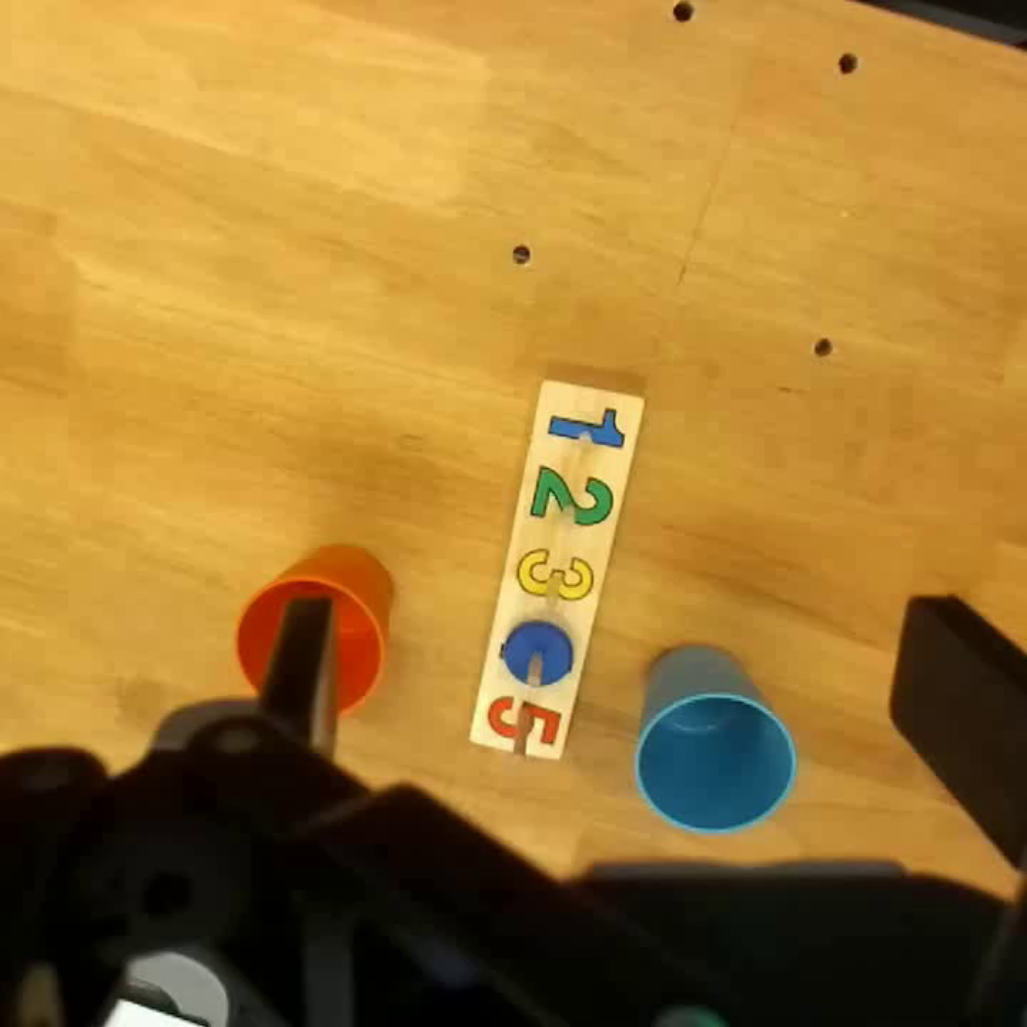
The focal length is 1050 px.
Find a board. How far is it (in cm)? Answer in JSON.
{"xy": [588, 418], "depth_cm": 55.0}
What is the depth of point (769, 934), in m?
0.087
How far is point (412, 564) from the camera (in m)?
0.588
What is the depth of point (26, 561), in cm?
62.4
